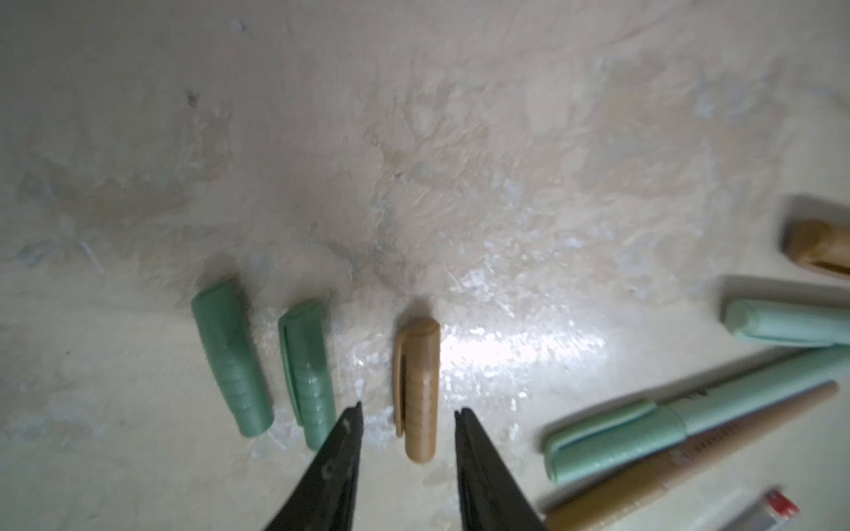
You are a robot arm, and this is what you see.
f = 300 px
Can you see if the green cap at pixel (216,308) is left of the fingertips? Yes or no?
Yes
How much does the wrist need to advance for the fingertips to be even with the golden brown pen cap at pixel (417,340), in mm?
22 mm
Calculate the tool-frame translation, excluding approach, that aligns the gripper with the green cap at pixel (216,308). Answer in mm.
Left: 62 mm and up: 29 mm
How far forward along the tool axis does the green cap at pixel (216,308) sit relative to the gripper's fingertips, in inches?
0.8 in
